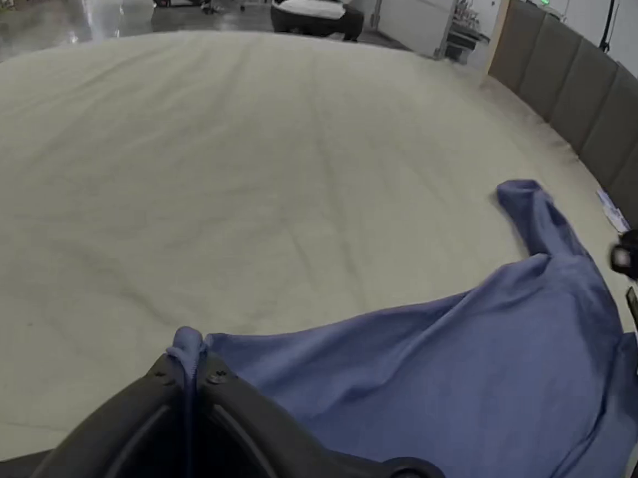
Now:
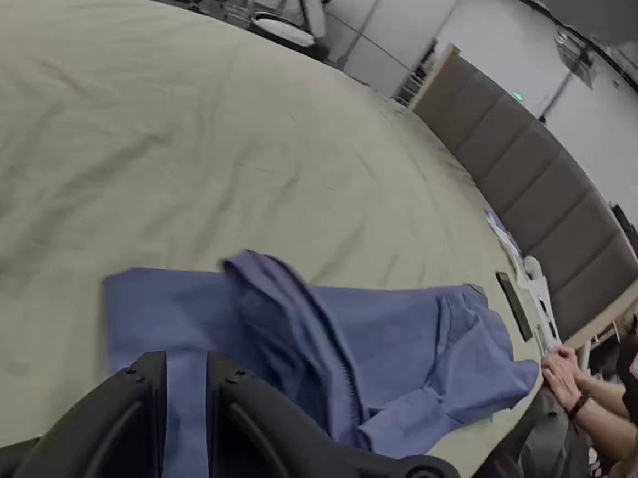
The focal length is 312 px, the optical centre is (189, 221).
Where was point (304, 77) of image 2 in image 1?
[400, 93]
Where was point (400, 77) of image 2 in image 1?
[443, 23]
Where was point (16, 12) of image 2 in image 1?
[15, 127]
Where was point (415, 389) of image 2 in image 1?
out of view
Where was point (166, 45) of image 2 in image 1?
[240, 124]
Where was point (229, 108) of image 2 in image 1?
[381, 246]
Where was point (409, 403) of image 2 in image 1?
out of view
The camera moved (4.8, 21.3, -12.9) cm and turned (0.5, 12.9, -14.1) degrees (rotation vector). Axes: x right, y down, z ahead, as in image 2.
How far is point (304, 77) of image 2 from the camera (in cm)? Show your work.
In image 1: (400, 93)
Lens distortion: too large to triangulate
Depth ≈ 69.6 cm
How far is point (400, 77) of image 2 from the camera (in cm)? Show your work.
In image 1: (443, 23)
Lens distortion: too large to triangulate
Depth ≈ 227.5 cm
